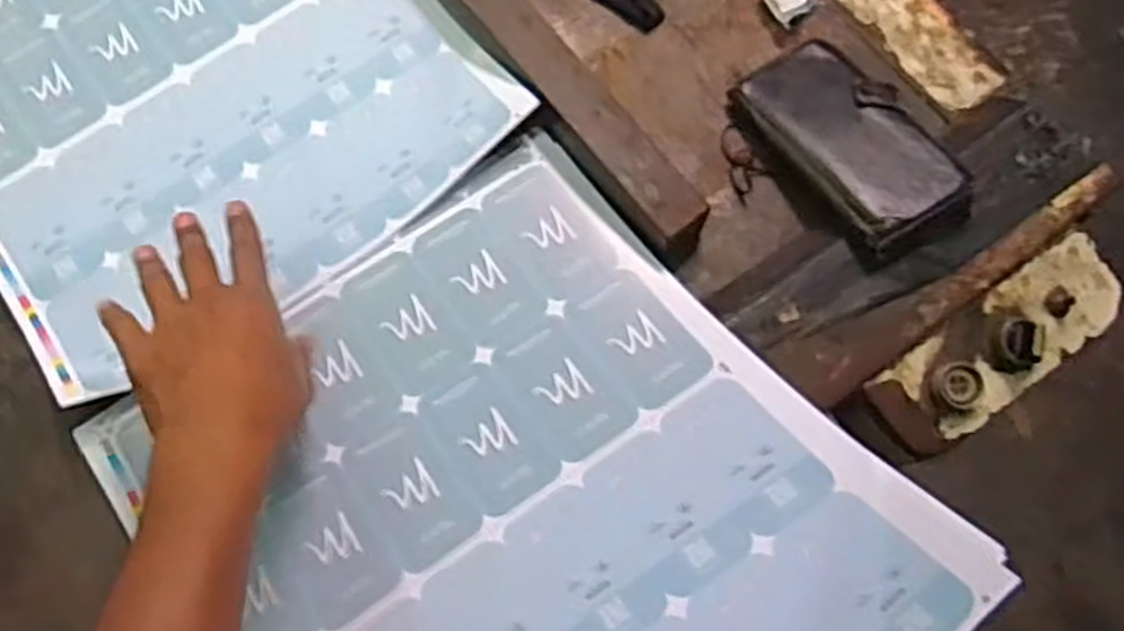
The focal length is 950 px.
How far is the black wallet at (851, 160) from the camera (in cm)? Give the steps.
Opposite edges: (769, 60), (934, 226)
True size ≈ 15.3 cm
Size in the image = √((934 - 769)² + (226 - 60)²) = 234 px
Distance from the camera = focal length · true size / size in the image = 950 · 15.3 / 234 = 62.1 cm
